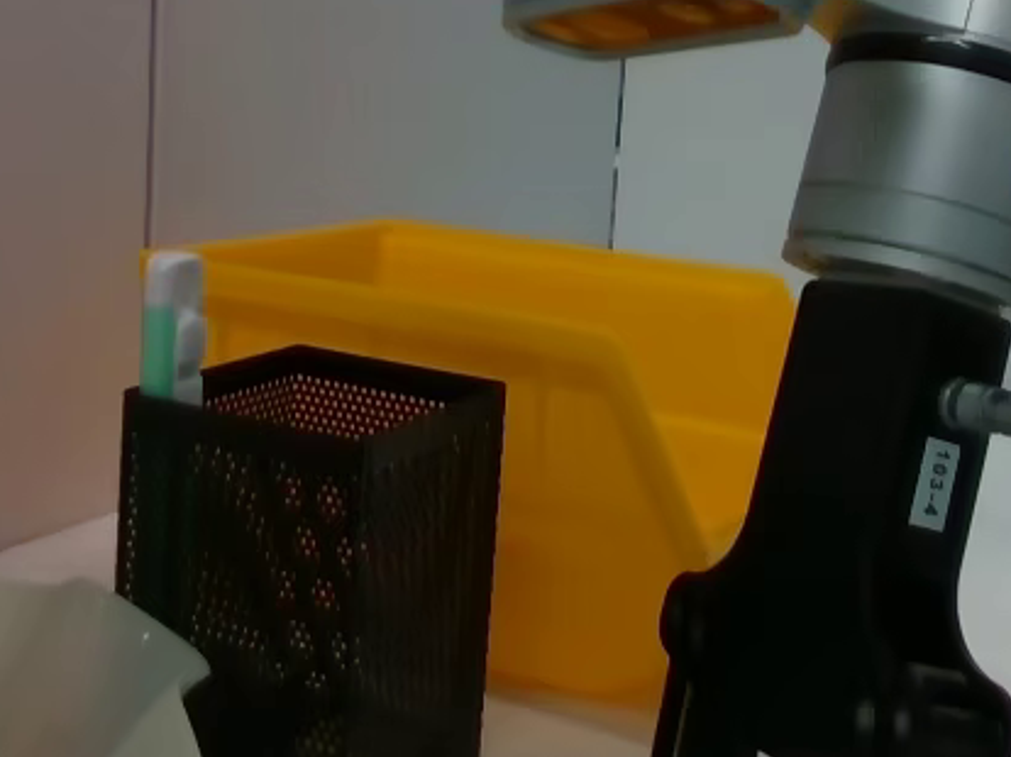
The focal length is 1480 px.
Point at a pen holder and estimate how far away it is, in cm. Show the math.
Location: (321, 555)
Edges: (119, 559), (489, 578)
Apparent size = √((489 - 119)² + (578 - 559)²) = 370 px
Real size ≈ 9.6 cm
Depth = focal length · real size / apparent size = 1480 · 9.6 / 370 = 38.4 cm
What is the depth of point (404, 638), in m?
0.38
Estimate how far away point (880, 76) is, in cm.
31.1
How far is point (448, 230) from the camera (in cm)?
62.6
